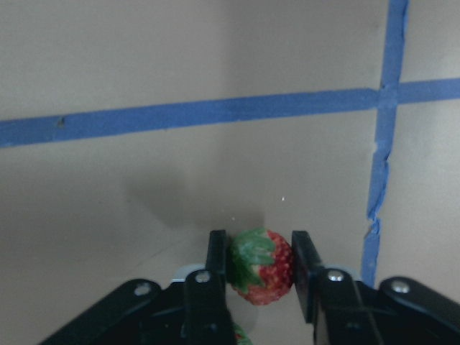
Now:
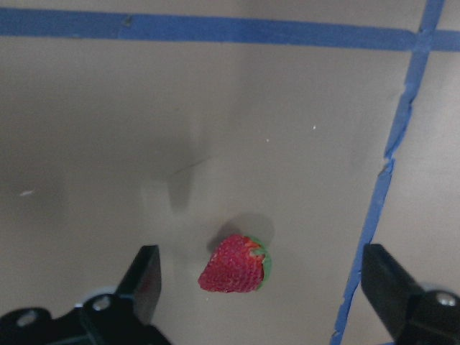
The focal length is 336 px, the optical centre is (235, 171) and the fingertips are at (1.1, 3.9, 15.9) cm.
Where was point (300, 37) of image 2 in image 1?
[250, 112]
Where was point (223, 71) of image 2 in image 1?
[171, 157]
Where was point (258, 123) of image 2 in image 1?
[219, 203]
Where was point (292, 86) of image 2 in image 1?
[250, 161]
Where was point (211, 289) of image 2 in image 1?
out of view
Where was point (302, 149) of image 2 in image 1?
[273, 222]
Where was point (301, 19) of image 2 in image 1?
[247, 94]
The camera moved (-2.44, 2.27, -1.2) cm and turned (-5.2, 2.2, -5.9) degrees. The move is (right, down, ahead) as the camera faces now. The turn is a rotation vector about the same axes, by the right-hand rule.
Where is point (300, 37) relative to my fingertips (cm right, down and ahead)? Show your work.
Same point in image 1: (250, 112)
Lens distortion: small
With the camera's turn undone = (250, 112) rotated by (5.2, -2.2, 5.9) degrees = (245, 81)
Parallax in x = 245 - 300 = -55 px
Pixels from centre = 245 - 235 = 10 px
Depth = (focal length * move right - pixels from centre * move ahead) / parallax = (336 * (-2.44) - 10 * (-1.2)) / (-55) = (-819.84 - (-12)) / (-55) = -807.84 / (-55) = 14.7 cm
Right of the camera = (x - centre x) * depth / focal length = (300 - 235) * 14.7 / 336 = 2.8 cm
Down from the camera = (y - centre y) * depth / focal length = (37 - 171) * 14.7 / 336 = -5.9 cm
From the fingertips = (right, down, depth) - fingertips = (2.8, -5.9, 14.7) - (1.1, 3.9, 15.9) = (1.7, -9.8, -1.2) cm
Would the fingertips close on that exact spot? no
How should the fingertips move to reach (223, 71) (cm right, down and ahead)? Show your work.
Same point in image 1: (171, 157)
Lens distortion: small
With the camera's turn undone = (171, 157) rotated by (5.2, -2.2, 5.9) degrees = (160, 119)
Parallax in x = 160 - 223 = -63 px
Pixels from centre = 160 - 235 = -75 px
Depth = (focal length * move right - pixels from centre * move ahead) / parallax = (336 * (-2.44) - (-75) * (-1.2)) / (-63) = (-819.84 - 90) / (-63) = -909.84 / (-63) = 14.4 cm
Right of the camera = (x - centre x) * depth / focal length = (223 - 235) * 14.4 / 336 = -0.5 cm
Down from the camera = (y - centre y) * depth / focal length = (71 - 171) * 14.4 / 336 = -4.3 cm
From the fingertips = (right, down, depth) - fingertips = (-0.5, -4.3, 14.4) - (1.1, 3.9, 15.9) = (-1.6, -8.2, -1.5) cm
Would the fingertips close on that exact spot? no
